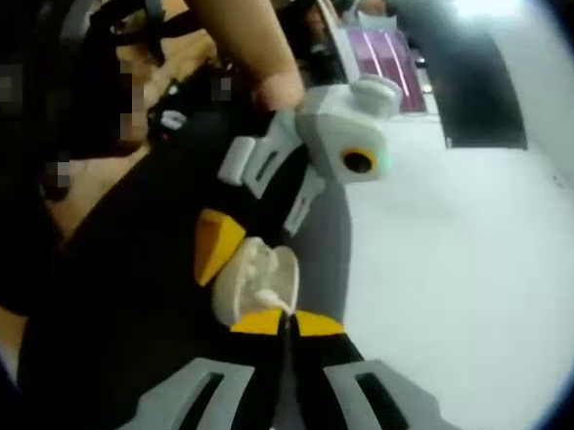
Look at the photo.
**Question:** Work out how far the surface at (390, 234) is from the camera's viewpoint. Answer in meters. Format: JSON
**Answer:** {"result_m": 0.780}

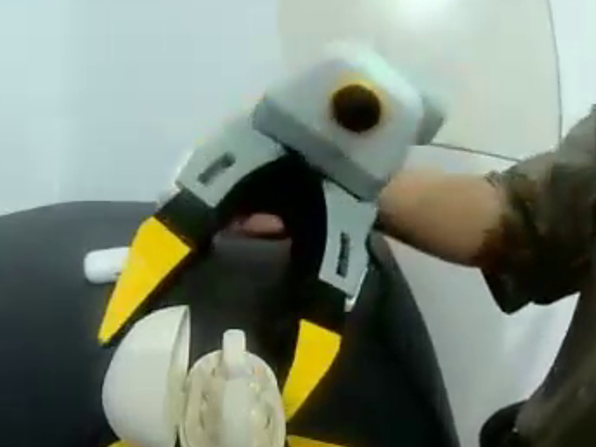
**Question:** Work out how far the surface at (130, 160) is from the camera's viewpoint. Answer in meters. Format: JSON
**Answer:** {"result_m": 0.733}

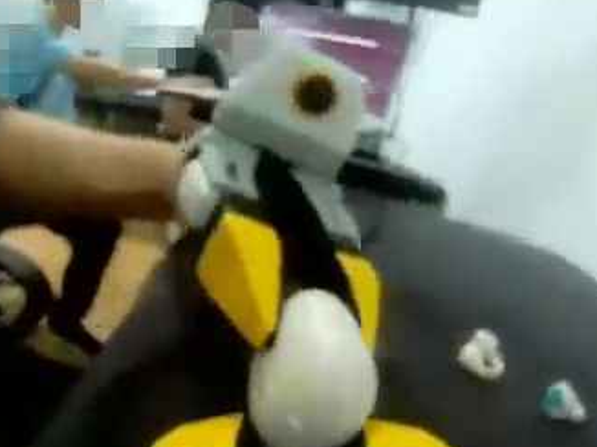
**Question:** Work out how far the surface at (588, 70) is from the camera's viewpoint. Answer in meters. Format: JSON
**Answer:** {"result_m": 0.665}

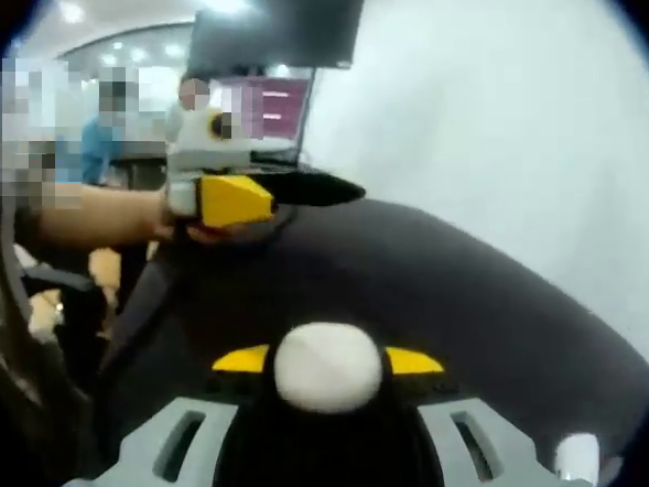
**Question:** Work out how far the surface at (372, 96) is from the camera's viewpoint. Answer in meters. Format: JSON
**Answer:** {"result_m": 1.012}

